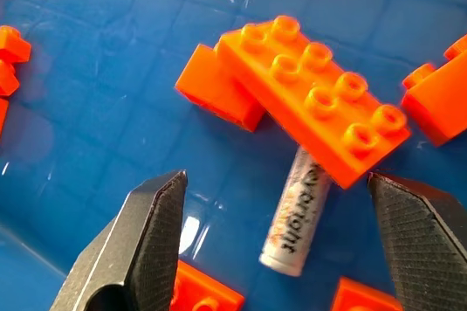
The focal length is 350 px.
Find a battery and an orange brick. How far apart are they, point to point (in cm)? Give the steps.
Battery: pixel (285, 248), depth ≈ 11.1 cm
Orange brick: pixel (320, 103), depth ≈ 10.0 cm
Offset in the image plane ≈ 4.6 cm
Depth offset = 11.1 - 10.0 = 1.1 cm
Straight-line distance = √(offset in the image plane² + depth offset²) = √(4.6² + 1.1²) = 4.7 cm
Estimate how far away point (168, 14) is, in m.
0.163
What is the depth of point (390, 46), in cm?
12.6
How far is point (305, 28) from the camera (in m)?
0.138
